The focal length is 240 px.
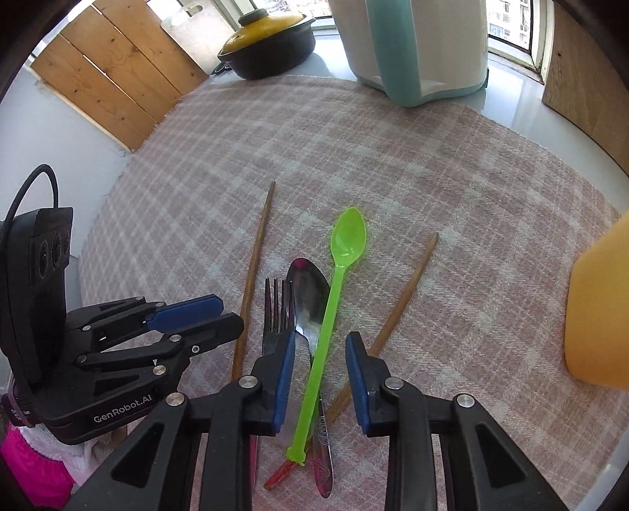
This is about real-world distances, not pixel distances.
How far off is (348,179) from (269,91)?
0.225m

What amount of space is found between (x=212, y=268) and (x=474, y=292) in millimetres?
205

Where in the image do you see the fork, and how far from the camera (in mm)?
(277,307), 164 mm

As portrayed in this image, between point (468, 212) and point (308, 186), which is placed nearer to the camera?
point (468, 212)

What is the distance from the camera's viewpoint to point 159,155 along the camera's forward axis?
1.079ft

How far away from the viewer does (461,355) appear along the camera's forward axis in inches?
4.77

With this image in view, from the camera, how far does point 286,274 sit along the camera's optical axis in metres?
0.174

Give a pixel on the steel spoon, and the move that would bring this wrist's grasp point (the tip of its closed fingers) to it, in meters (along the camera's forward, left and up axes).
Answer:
(310, 291), offset (0.026, 0.005, 0.025)

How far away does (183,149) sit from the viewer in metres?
0.295

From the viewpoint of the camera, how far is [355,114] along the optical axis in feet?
0.659

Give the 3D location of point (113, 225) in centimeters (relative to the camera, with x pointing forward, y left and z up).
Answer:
(32.4, 37.5, 9.0)

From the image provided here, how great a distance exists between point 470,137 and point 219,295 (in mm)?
259

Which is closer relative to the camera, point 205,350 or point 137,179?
point 205,350

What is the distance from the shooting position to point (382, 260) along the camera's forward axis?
0.154 metres

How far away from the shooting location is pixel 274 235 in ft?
0.616

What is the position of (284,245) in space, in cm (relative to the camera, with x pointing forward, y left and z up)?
(18.2, 2.4, 2.1)

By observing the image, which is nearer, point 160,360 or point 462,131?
point 160,360

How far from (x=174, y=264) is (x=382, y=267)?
0.203m

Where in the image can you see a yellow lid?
(267, 29)

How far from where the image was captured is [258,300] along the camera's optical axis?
0.176 meters
